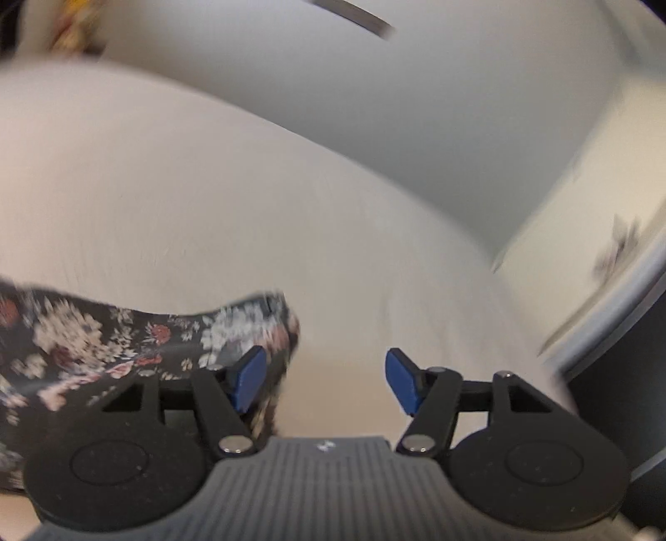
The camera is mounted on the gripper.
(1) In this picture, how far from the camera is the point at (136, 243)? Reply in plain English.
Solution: Roughly 0.253 m from the viewpoint.
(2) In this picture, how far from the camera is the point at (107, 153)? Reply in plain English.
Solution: Roughly 0.310 m from the viewpoint.
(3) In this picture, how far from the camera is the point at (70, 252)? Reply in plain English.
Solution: Roughly 0.203 m from the viewpoint.
